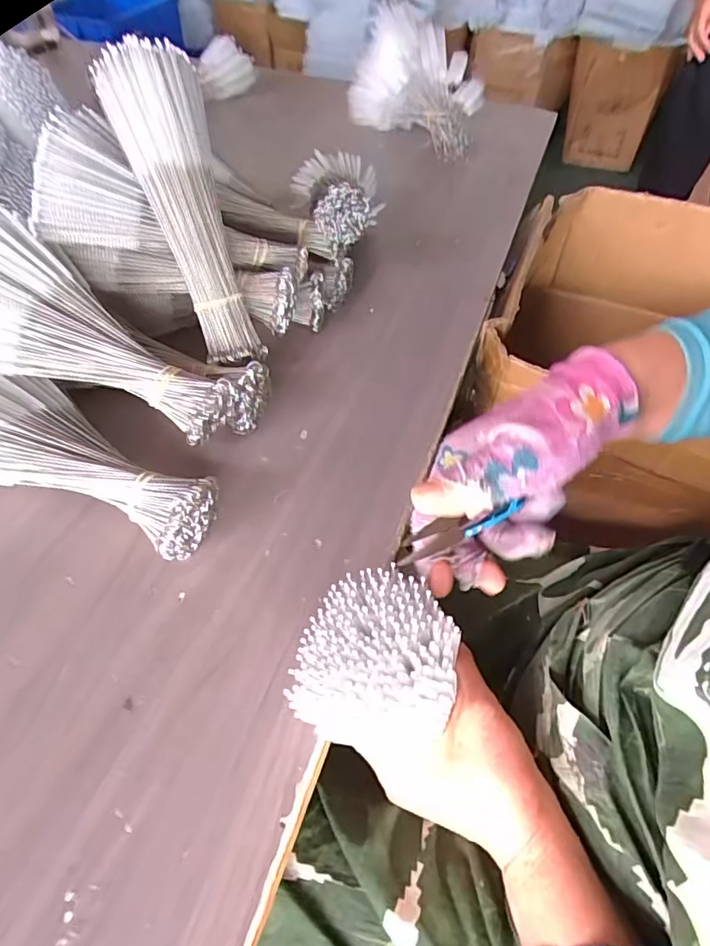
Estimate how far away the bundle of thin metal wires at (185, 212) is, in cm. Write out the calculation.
Opposite edges: (127, 35), (256, 358)
Physical size ≈ 26.1 cm
Apparent size = sqrt((256 - 127)^2 + (358 - 35)^2) = 348 px
Focal length ≈ 520 px
Distance from the camera = focal length * physical size / apparent size = 520 * 26.1 / 348 = 39.0 cm
